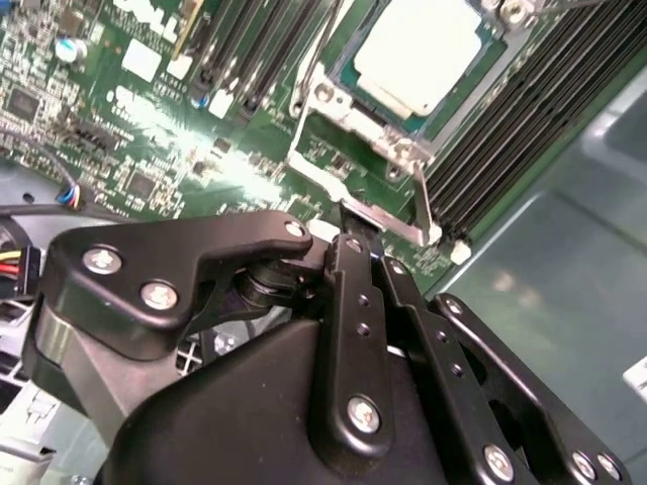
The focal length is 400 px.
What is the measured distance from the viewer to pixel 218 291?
10.5cm

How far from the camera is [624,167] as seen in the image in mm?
167

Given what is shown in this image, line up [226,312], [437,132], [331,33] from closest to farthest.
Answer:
[226,312]
[331,33]
[437,132]

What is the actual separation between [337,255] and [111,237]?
0.199 ft

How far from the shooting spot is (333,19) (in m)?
0.162

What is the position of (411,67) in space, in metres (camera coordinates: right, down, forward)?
(0.038, -0.073, 0.168)

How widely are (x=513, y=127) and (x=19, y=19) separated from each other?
216 mm

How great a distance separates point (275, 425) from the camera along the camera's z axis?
6.4cm

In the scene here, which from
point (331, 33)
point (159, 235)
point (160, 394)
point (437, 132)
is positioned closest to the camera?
point (160, 394)

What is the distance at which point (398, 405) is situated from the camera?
0.080 metres

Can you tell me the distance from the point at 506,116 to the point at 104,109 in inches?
7.24

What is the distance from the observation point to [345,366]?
0.073 meters

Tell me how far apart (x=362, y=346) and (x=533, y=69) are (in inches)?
6.37

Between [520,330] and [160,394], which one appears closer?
[160,394]

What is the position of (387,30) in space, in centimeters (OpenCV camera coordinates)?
(2.7, -8.5, 16.1)

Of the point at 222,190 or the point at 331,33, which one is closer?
the point at 331,33

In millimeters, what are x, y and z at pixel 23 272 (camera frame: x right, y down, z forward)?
(-131, 14, 174)

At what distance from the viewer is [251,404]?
0.065m

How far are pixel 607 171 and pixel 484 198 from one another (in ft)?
0.172

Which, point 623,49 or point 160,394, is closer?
point 160,394

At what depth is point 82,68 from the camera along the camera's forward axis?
16.9 cm

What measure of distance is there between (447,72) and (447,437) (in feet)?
0.485

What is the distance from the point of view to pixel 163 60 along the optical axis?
16.9 cm
